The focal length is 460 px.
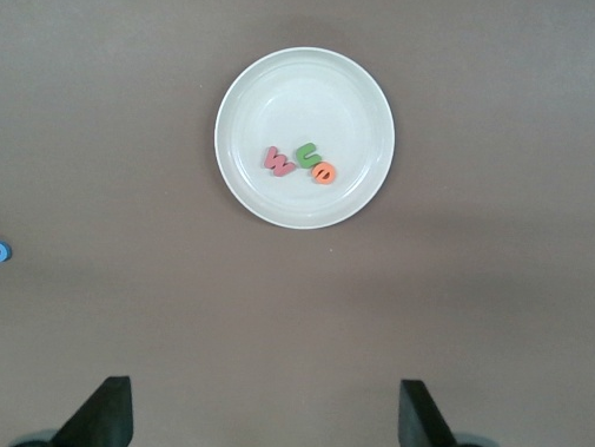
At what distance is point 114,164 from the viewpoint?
20.78 inches

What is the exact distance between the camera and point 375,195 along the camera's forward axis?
544 millimetres

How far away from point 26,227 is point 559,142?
2.106 ft

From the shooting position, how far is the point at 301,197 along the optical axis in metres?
0.54

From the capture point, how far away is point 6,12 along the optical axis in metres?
0.49

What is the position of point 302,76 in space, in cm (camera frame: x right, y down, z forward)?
(0.5, -16.2, 50.0)

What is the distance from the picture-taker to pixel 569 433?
25.00 inches

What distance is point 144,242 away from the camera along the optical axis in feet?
1.81

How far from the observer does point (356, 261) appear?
565 millimetres

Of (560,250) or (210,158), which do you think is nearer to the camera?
(210,158)

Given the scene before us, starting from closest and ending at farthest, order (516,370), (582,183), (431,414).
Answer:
(431,414)
(582,183)
(516,370)

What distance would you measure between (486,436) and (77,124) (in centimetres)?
67.0

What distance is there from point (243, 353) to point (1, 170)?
1.192ft

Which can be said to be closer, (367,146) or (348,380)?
(367,146)

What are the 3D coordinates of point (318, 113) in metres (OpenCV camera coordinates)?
(0.024, -0.123, 0.513)

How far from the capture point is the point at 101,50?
497 mm

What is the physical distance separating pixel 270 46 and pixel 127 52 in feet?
0.51

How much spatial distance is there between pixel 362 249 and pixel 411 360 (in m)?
0.17

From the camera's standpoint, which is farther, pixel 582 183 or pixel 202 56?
pixel 582 183

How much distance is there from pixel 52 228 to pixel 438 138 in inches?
18.53

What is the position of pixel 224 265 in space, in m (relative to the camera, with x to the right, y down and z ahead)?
(-0.090, 0.052, 0.562)

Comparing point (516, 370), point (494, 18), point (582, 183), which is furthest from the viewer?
point (516, 370)

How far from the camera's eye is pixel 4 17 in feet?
1.60
